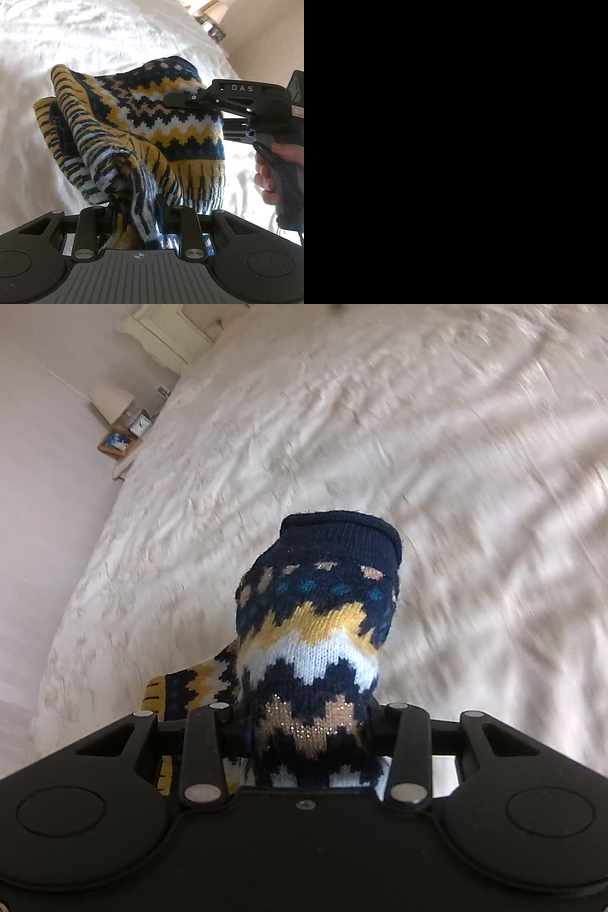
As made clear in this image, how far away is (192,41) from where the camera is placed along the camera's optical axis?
0.806 m

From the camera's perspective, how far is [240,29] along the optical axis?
1578 millimetres

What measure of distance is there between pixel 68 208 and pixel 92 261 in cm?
13.1

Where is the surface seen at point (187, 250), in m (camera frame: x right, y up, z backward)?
(0.014, -0.038, -0.065)

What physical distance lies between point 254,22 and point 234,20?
25.7 centimetres

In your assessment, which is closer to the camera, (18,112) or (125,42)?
(18,112)

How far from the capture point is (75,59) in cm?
27.1

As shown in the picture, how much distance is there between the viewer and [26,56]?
0.687 feet

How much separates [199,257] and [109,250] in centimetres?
3.4

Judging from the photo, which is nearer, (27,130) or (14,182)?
(14,182)

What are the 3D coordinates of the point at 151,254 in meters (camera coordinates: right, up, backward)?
(0.000, -0.038, -0.062)

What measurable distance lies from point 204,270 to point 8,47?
1.140 feet

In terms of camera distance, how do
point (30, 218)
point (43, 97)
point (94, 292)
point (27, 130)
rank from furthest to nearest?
1. point (43, 97)
2. point (27, 130)
3. point (30, 218)
4. point (94, 292)

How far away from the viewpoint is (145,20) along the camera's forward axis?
0.596m

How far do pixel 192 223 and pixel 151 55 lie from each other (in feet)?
1.498

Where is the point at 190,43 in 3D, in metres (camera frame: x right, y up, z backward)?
(0.191, 0.514, -0.771)

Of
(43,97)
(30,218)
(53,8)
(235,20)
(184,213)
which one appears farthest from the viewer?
(235,20)

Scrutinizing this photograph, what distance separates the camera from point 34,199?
0.154 metres

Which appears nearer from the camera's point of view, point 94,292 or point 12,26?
point 94,292

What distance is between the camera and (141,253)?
0.063m

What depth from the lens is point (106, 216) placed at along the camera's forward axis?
0.312 feet

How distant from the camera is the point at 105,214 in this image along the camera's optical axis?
9.6cm

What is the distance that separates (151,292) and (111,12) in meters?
0.672
